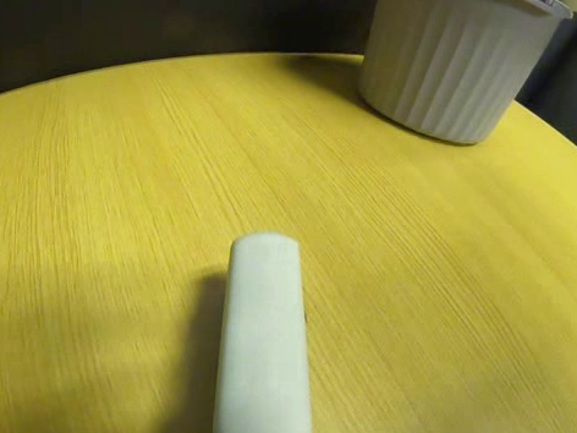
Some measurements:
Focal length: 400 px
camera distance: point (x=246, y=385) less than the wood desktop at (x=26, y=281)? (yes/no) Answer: Yes
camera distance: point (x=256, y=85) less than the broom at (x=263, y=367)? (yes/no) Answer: No
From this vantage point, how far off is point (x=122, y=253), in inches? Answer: 8.4 inches
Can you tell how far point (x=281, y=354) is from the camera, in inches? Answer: 5.0 inches
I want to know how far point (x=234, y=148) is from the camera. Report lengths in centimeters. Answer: 30.9 centimeters
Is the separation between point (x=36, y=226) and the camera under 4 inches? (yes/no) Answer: No
